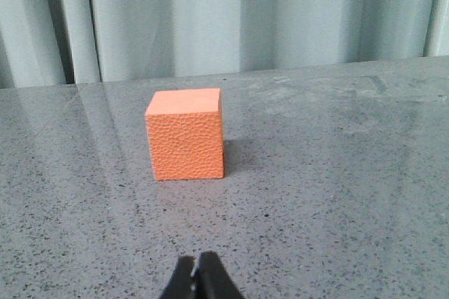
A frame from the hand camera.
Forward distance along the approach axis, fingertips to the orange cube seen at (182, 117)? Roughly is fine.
0.20 m
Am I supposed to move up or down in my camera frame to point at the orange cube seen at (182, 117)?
Up
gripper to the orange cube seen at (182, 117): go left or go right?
Left
